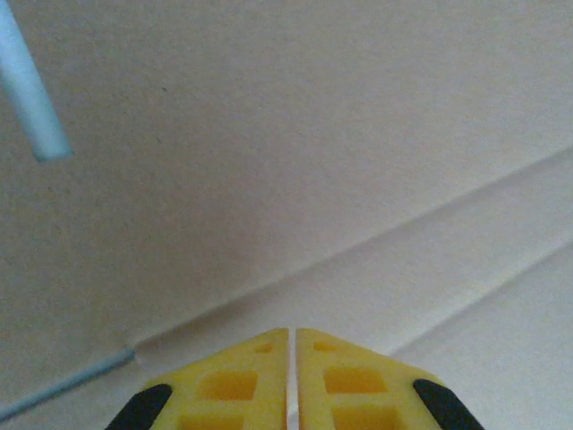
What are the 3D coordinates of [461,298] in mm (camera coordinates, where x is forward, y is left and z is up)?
(153, -76, -37)

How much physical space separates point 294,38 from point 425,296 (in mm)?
108

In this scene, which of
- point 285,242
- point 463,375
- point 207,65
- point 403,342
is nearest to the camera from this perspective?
point 207,65

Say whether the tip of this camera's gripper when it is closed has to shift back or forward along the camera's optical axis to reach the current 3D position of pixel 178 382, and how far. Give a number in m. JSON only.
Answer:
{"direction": "back", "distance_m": 0.029}

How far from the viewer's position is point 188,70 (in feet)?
0.277

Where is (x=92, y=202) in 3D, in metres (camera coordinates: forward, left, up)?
(0.081, 0.045, 0.003)

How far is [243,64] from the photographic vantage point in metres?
0.090

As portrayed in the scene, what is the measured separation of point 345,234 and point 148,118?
6.8cm

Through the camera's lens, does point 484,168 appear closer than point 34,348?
No

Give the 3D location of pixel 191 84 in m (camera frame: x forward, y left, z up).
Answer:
(0.085, 0.023, 0.032)

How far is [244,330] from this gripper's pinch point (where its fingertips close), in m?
0.020

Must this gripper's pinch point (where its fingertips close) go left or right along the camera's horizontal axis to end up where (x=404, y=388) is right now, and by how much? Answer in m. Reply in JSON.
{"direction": "right", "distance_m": 0.019}

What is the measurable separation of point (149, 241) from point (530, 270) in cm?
17.9

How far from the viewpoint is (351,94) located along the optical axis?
4.18 inches

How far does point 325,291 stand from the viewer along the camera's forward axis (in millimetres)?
118

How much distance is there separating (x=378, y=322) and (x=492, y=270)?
0.220 feet

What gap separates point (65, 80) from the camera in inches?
2.92

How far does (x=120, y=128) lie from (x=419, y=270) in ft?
0.373

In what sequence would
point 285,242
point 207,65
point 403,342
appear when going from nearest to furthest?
point 207,65
point 285,242
point 403,342

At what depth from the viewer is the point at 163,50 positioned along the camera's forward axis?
3.19 inches

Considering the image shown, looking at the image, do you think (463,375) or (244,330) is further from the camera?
(463,375)

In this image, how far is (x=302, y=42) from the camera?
3.77 inches

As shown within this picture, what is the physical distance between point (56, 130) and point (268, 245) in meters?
0.059

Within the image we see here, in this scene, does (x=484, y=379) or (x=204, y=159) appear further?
(x=484, y=379)

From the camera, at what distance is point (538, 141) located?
0.505 feet

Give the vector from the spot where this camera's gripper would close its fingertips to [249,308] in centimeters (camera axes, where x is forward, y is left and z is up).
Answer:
(1.2, 1.3, 0.7)

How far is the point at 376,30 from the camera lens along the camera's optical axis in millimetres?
105
